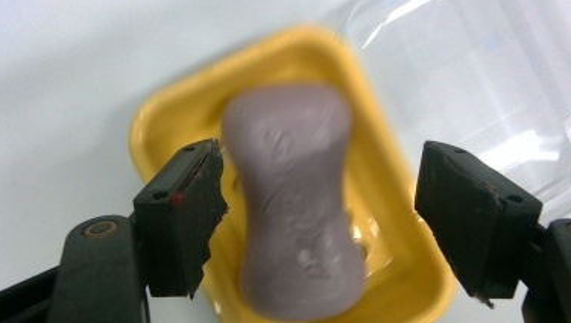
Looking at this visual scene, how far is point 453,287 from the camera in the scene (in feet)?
0.461

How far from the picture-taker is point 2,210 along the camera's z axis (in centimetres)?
15.4

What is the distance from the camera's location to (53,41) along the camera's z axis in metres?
0.148

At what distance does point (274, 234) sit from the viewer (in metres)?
0.129

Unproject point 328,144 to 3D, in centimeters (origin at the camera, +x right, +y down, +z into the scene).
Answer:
(1.7, -0.7, 12.9)

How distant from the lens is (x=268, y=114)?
0.414ft

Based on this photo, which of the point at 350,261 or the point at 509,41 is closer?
the point at 350,261

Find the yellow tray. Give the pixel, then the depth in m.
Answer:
(394, 222), 0.157 m

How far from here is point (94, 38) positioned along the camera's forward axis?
0.149 m

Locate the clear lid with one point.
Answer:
(485, 85)

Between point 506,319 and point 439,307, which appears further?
point 506,319

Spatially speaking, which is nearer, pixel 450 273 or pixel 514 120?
pixel 450 273

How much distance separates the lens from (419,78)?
0.157m

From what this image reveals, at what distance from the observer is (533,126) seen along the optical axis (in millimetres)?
162

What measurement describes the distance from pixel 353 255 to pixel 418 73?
0.300ft

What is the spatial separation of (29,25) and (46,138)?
0.169 feet

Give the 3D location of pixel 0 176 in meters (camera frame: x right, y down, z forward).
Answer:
(-0.131, 0.007, 0.153)

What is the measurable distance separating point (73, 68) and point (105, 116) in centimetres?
2.5

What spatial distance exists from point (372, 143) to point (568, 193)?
0.111 meters
